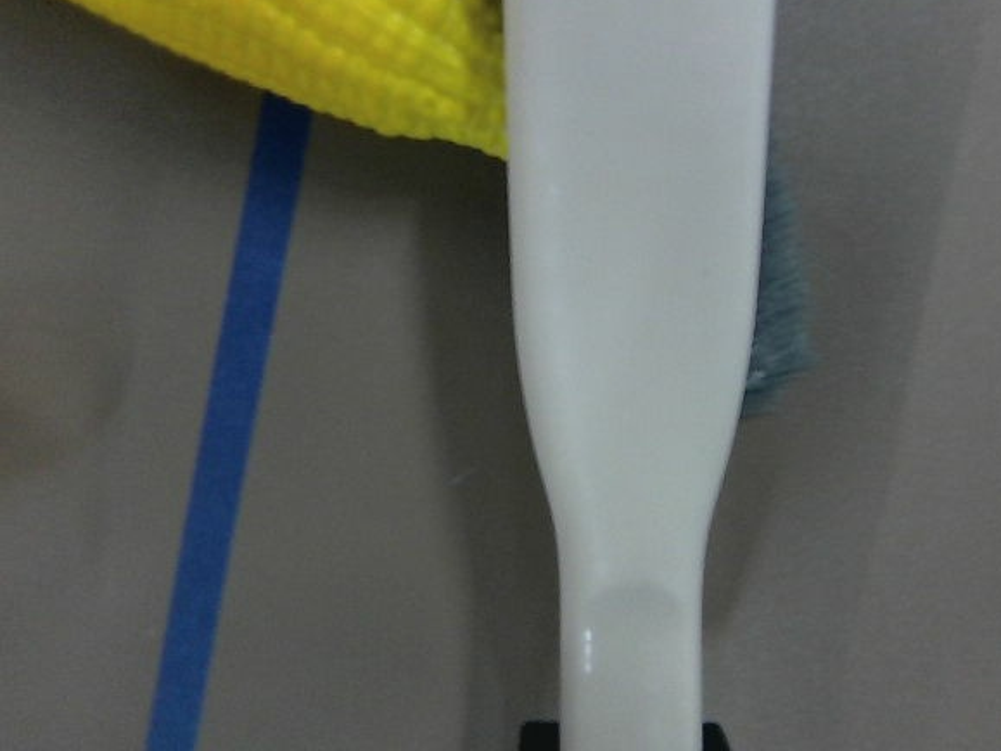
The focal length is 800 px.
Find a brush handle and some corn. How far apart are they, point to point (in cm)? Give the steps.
Brush handle: at (640, 19), depth: about 10.8 cm
Corn: at (367, 19), depth: about 12.1 cm
Gap in the image plane: about 4.0 cm
Depth gap = 12.1 - 10.8 = 1.3 cm
Total distance = sqrt(gap in the image plane^2 + depth gap^2) = sqrt(4.0^2 + 1.3^2) = 4.2 cm
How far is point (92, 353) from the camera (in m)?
0.159
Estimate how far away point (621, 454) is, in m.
0.117
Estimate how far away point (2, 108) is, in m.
0.155
